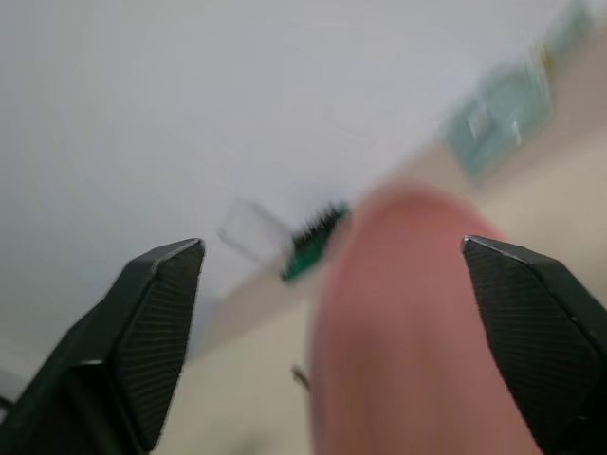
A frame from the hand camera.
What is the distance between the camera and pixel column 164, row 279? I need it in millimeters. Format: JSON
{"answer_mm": 73}

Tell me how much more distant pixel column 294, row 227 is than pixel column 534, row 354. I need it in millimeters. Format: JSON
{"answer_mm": 734}

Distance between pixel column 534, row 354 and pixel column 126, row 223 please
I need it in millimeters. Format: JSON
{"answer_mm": 945}

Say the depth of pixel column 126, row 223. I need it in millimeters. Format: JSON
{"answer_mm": 898}

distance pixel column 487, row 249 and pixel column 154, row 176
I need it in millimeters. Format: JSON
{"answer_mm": 804}

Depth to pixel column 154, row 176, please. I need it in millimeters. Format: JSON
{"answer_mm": 803}

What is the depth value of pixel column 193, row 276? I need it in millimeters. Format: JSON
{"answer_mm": 92}

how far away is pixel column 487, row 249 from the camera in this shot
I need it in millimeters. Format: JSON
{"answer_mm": 90}

